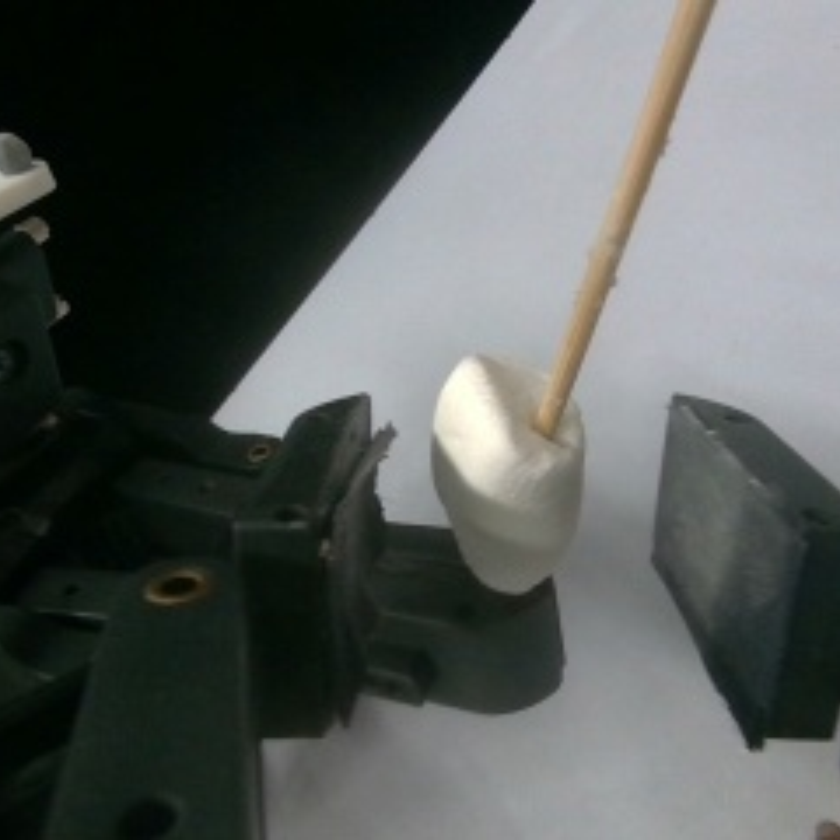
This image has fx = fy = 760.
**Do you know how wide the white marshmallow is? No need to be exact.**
~2 cm

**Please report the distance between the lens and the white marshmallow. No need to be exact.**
~11 cm

